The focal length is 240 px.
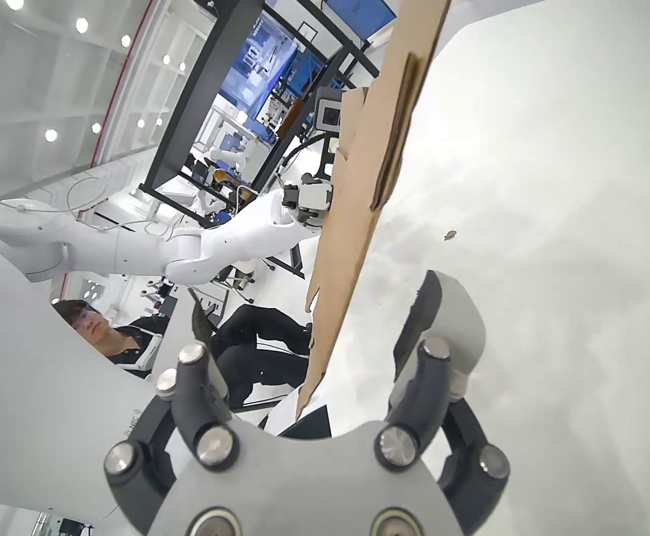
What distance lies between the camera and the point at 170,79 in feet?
14.780

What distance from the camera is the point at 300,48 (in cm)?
327.0

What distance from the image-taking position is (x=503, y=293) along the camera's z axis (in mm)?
201

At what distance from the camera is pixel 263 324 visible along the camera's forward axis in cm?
96.9

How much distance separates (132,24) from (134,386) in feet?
19.245

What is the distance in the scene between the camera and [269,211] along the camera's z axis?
0.407 metres

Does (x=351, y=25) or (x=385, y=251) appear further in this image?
(x=351, y=25)

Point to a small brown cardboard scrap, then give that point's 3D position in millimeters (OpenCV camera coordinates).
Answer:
[450, 236], at (155, -39, 274)

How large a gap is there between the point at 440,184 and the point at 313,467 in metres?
0.357

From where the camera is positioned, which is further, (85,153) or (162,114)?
(162,114)

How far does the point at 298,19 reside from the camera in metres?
3.218

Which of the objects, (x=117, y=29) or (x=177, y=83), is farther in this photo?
(x=177, y=83)

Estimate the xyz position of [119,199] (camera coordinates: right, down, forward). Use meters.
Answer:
(-3.427, -1.262, 4.170)

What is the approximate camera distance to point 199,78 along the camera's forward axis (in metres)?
0.727

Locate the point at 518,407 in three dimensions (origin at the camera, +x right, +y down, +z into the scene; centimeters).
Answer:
(14.0, 9.4, 15.9)

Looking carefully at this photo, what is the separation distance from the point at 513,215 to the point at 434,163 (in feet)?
0.558

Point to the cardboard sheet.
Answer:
(350, 204)

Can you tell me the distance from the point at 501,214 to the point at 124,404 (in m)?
0.529

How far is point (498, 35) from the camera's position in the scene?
0.345 metres
